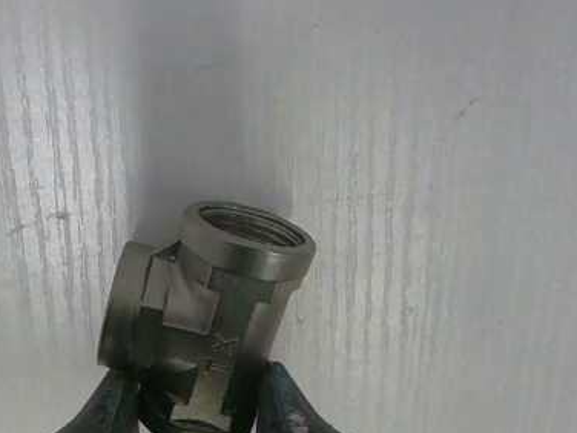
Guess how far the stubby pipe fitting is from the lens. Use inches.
4.9 inches
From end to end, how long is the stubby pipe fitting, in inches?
1.9 inches
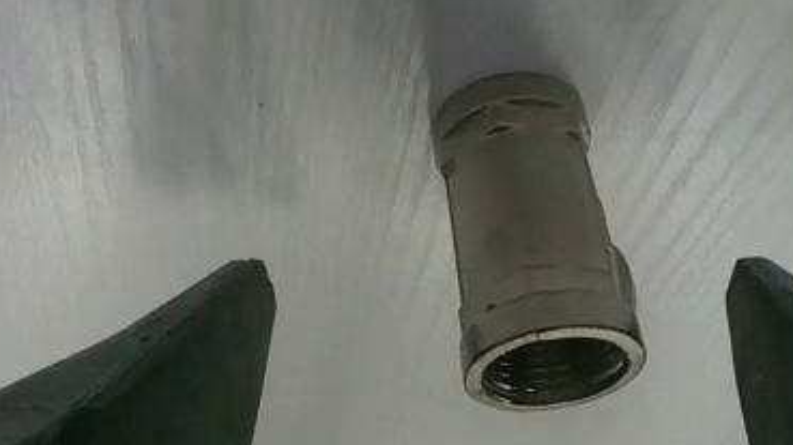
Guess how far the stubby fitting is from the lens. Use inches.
4.7 inches
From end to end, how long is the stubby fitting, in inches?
2.0 inches
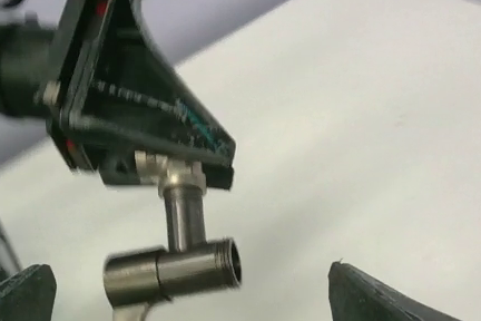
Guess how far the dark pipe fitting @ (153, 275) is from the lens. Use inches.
9.1 inches
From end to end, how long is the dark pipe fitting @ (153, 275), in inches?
2.6 inches
